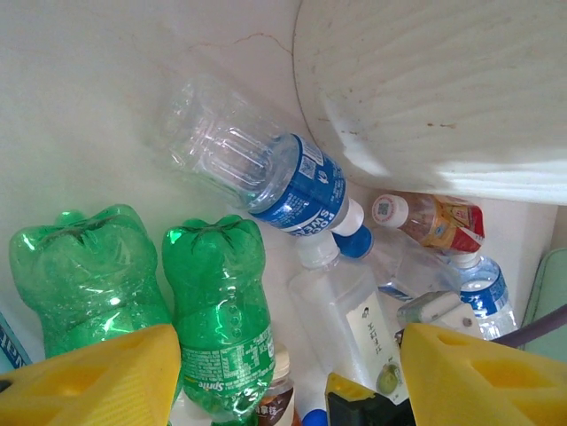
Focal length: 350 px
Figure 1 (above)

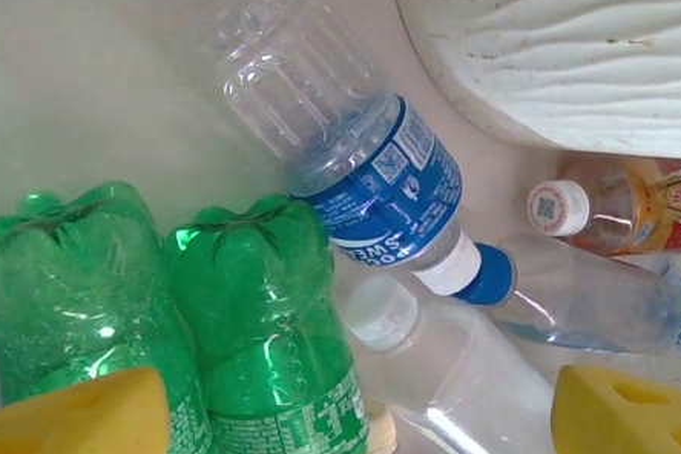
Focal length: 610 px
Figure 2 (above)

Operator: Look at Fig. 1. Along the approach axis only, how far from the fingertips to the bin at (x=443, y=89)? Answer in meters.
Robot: 0.130 m
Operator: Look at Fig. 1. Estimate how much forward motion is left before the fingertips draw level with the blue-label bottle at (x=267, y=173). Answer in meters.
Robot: 0.139 m
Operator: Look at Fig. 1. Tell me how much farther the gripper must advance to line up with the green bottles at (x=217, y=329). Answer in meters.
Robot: 0.080 m
